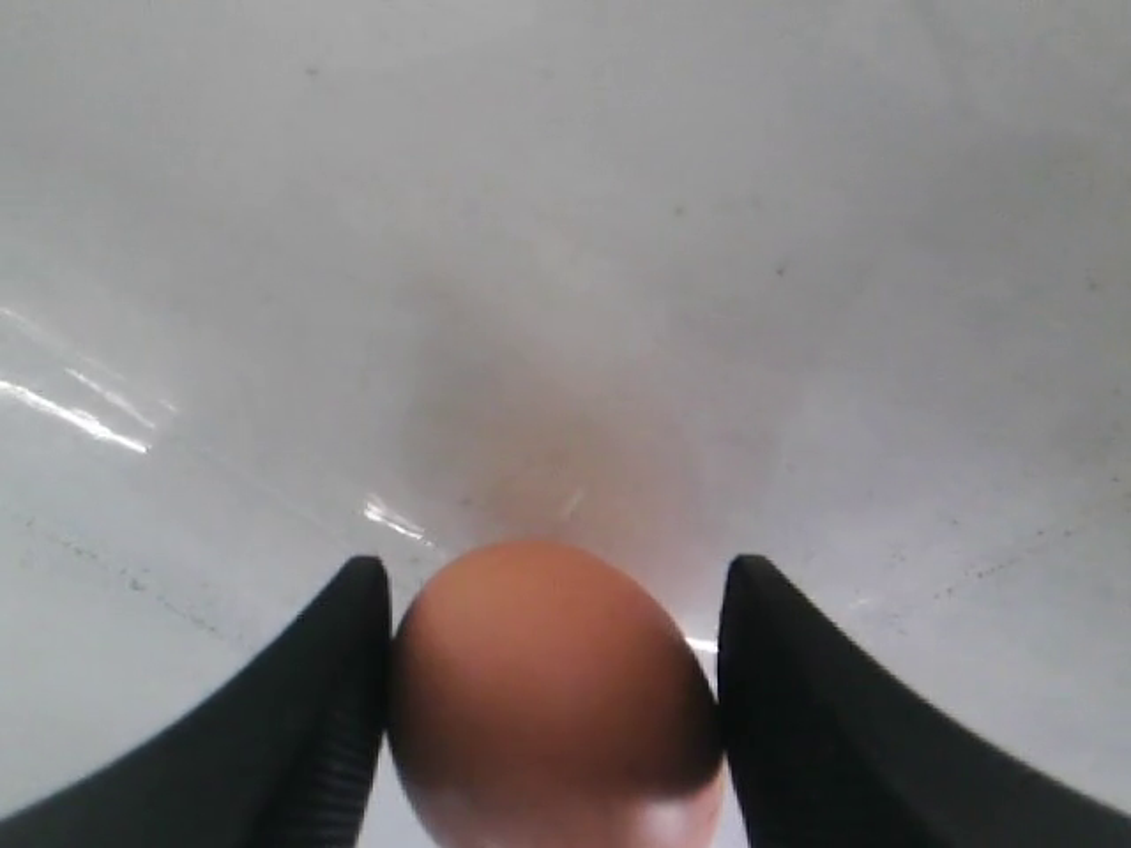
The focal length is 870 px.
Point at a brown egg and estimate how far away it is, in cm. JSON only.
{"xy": [552, 719], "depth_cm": 9.9}
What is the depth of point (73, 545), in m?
0.161
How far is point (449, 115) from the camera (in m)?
0.104
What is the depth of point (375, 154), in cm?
10.8
